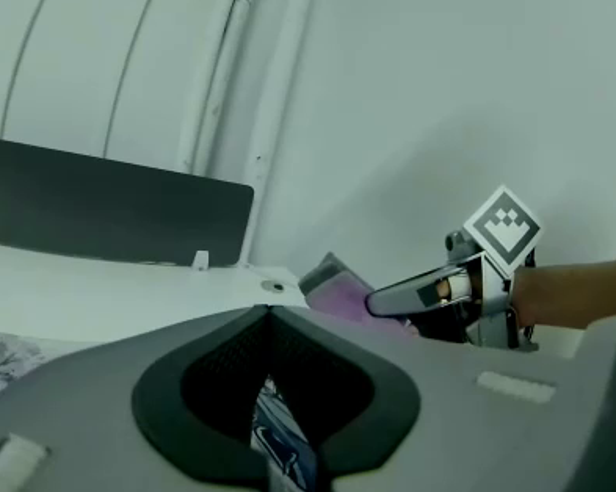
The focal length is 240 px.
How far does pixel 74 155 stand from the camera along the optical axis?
0.32 metres

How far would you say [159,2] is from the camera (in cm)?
34.4

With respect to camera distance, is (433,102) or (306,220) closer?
(433,102)

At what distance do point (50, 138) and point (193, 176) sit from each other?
0.41 m

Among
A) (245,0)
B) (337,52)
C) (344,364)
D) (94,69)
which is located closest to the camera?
(344,364)

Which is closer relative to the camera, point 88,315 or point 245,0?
point 88,315

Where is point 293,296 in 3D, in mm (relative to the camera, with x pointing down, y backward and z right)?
(137, -640, -36)

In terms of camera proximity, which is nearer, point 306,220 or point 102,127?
point 102,127

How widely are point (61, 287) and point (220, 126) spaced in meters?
0.58

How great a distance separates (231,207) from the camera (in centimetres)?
59.5

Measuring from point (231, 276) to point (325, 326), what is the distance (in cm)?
58.5

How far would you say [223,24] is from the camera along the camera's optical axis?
421 mm

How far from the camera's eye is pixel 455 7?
1.307 feet

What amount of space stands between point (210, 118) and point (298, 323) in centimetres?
61.7

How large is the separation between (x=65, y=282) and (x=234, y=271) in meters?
0.43

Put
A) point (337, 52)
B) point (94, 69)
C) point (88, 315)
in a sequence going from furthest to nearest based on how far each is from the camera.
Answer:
point (337, 52), point (94, 69), point (88, 315)

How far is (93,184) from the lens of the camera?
1.212ft

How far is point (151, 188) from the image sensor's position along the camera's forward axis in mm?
454

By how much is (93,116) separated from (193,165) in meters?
0.31

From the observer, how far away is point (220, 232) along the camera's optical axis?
1.987 ft

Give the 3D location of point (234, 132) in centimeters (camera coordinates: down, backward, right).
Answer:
(-34.8, -64.0, -22.2)

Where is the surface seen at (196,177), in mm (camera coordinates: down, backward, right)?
(-159, -508, -267)

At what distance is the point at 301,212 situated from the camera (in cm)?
79.2
